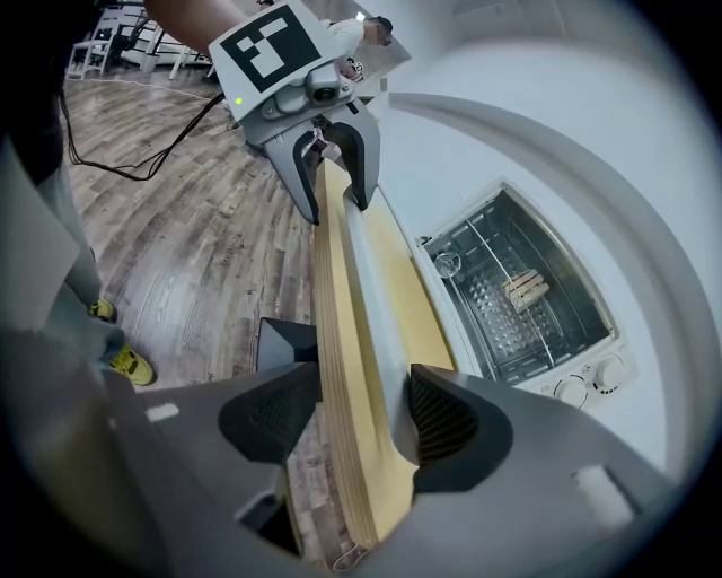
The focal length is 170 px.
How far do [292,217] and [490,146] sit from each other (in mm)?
1417

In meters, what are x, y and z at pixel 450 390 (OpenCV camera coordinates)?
(0.035, 0.042, 0.057)

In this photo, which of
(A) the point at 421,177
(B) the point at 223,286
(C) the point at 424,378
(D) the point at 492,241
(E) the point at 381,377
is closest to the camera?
(C) the point at 424,378

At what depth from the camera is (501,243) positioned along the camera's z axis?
39.2 cm

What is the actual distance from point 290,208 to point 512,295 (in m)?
1.51

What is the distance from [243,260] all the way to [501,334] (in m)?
1.14

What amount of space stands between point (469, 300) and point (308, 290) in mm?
872

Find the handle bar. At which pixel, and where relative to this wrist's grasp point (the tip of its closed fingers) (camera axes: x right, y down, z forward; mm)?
(367, 304), offset (11, -39, 9)

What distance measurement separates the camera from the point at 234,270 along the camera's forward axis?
74.7cm

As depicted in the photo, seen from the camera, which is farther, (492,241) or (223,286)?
(223,286)

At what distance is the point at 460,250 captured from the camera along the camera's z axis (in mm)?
398

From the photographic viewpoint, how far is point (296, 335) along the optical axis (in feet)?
2.63

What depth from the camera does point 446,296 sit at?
0.30 metres

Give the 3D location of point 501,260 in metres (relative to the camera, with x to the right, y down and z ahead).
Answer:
(0.420, -0.069, 0.428)

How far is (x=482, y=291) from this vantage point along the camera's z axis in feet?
1.48

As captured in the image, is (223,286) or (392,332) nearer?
(392,332)

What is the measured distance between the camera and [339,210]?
23.4 centimetres

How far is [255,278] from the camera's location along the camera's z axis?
0.82 m
